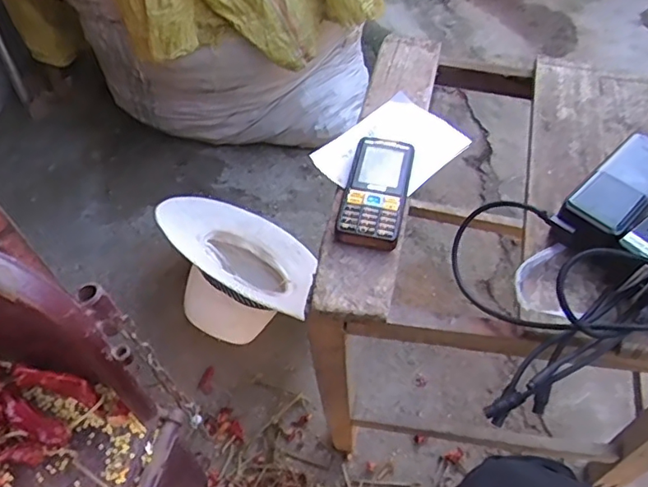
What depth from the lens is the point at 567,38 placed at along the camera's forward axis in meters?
1.225

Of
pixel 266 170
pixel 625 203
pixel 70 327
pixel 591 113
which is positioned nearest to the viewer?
pixel 70 327

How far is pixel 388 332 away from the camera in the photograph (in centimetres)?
48.8

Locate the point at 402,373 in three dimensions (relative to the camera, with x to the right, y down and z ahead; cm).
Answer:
(12.5, 20.6, 88.0)

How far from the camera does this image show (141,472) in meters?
0.449

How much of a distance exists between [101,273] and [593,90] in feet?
2.823

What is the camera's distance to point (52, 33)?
1099 mm

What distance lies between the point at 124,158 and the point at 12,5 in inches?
13.63

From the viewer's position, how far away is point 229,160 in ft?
3.862

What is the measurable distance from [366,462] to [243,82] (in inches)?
27.20

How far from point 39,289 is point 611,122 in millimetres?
540

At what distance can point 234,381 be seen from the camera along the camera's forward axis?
2.952 ft

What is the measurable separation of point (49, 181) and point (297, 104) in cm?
57.0

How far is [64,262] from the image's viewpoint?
1062mm

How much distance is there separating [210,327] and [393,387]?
30.2cm

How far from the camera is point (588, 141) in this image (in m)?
0.556

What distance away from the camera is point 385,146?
1.799 feet

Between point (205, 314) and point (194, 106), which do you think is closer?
point (205, 314)

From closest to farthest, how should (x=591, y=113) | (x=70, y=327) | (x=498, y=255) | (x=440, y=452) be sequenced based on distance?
1. (x=70, y=327)
2. (x=591, y=113)
3. (x=440, y=452)
4. (x=498, y=255)

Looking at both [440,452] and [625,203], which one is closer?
[625,203]

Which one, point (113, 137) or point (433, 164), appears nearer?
point (433, 164)

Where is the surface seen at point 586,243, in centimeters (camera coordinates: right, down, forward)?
(22.3, 0.0, 47.1)

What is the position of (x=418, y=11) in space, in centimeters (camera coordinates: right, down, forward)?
(23.0, -56.5, 134.9)
